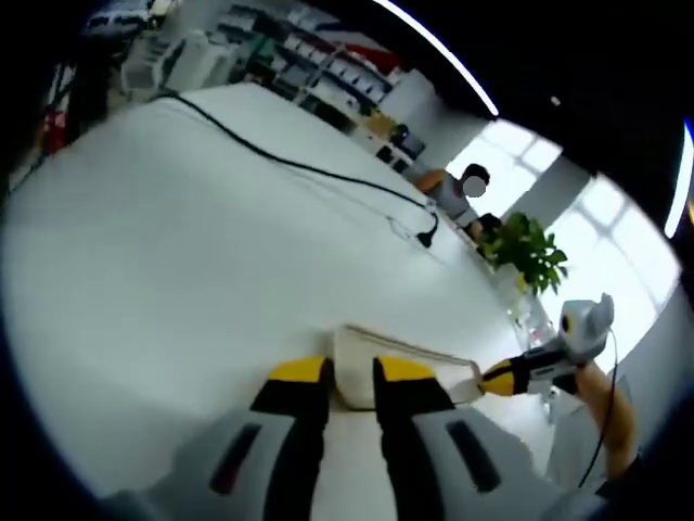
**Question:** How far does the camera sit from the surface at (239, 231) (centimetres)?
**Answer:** roughly 14.8 cm

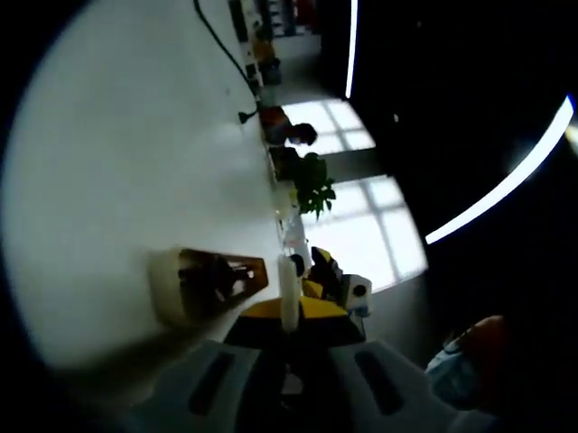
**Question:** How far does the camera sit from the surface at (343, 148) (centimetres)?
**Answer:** roughly 324.3 cm

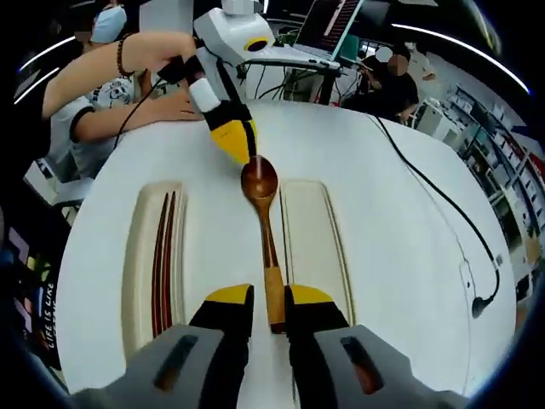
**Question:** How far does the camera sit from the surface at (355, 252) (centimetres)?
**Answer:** roughly 15.7 cm

